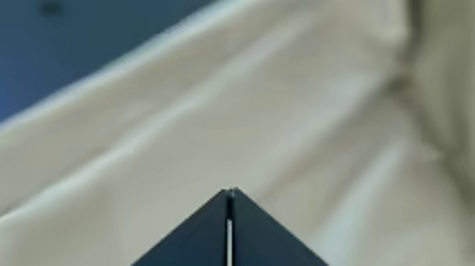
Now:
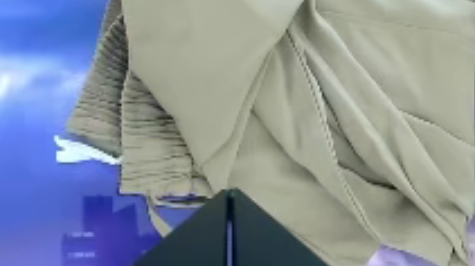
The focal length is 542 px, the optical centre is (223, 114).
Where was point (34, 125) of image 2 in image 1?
out of view
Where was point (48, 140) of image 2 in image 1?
out of view
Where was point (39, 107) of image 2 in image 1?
out of view
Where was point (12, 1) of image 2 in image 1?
out of view
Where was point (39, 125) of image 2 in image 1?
out of view
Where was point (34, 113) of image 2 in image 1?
out of view
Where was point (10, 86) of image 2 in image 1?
out of view
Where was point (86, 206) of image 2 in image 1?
out of view
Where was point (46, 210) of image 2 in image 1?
out of view
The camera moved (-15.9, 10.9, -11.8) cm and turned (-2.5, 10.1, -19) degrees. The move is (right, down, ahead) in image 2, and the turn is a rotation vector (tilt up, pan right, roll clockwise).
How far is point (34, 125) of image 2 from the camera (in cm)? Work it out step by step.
Match in image 1: out of view, so can't triangulate
Depth ≈ 40.4 cm
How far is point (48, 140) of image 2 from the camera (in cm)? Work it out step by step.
Match in image 1: out of view, so can't triangulate
Depth ≈ 40.3 cm
